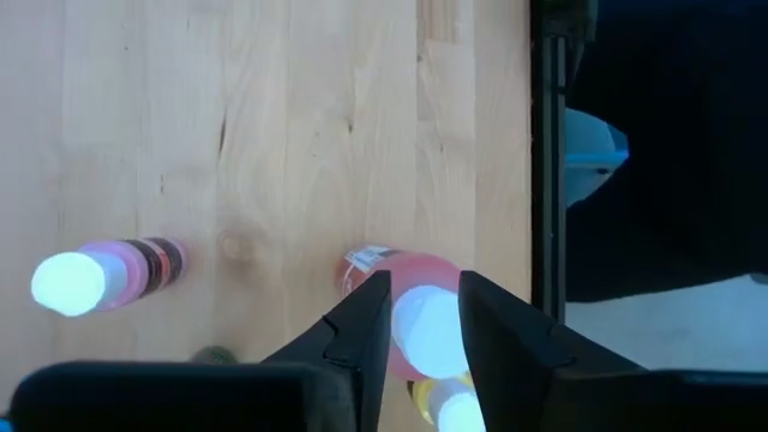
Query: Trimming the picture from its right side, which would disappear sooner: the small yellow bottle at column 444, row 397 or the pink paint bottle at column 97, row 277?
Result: the small yellow bottle
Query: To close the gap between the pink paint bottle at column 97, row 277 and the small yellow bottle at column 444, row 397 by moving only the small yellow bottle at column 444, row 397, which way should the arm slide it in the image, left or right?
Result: left
